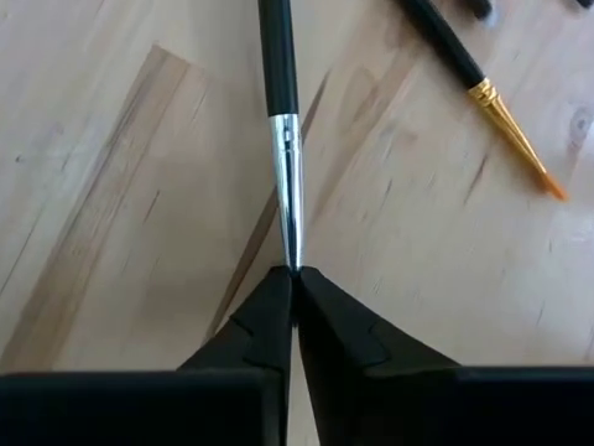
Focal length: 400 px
[request] Which is at less depth: pixel (491, 89) or pixel (93, 162)?
[reply] pixel (93, 162)
[request] How far do you reckon the dark-handled brush at (281, 136) is from pixel (571, 319), in inches?
[reply] 4.3 inches
[request] distance camera the dark-handled brush at (281, 136)
Report lengths in inches.
[reply] 3.9 inches
